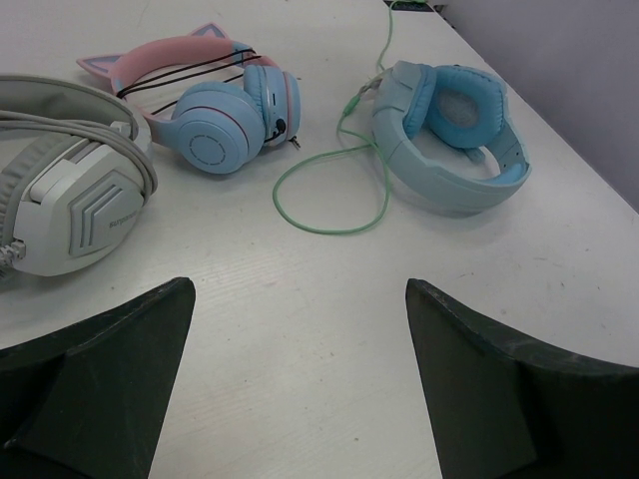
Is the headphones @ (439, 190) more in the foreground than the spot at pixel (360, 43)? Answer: yep
